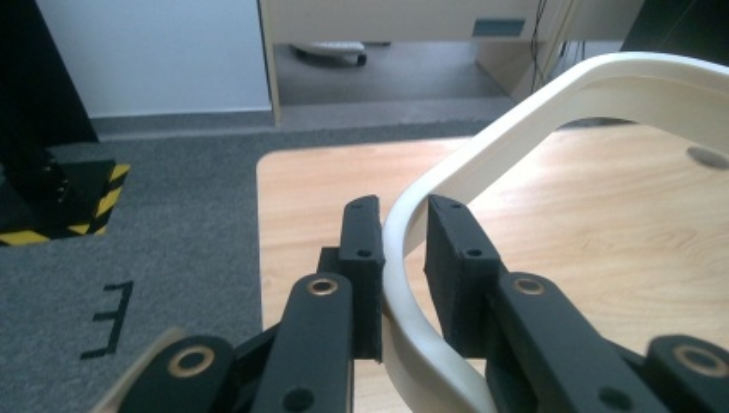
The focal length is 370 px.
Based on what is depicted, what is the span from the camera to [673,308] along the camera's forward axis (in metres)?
0.300

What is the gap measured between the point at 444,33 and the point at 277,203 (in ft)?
4.252

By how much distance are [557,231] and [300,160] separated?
0.878 feet

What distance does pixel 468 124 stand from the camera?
62.82 inches

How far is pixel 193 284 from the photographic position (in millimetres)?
954

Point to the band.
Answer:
(404,258)

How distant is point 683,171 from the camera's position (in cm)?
44.1

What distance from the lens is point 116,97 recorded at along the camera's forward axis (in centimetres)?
129.8

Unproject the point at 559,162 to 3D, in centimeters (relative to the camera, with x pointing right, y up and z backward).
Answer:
(22.7, 5.1, -43.6)

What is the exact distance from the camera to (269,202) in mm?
355

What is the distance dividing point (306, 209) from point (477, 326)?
11.22 inches

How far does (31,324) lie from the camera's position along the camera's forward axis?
853 mm

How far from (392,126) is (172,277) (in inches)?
38.80

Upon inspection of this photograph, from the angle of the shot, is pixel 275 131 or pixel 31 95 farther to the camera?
pixel 275 131

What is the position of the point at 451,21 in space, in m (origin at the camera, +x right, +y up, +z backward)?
(0.318, 0.685, -1.379)

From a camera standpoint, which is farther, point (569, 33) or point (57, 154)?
point (569, 33)

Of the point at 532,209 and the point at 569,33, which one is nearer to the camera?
the point at 532,209

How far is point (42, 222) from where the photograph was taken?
104.0 cm
